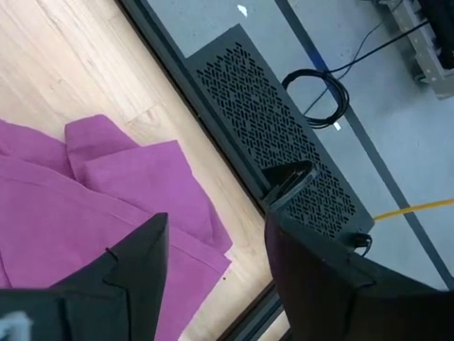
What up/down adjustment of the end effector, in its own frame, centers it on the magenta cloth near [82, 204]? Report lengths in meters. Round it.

0.05 down

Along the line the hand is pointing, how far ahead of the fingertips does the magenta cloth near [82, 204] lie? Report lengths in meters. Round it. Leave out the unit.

0.12

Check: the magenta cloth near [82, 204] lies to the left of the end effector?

Yes

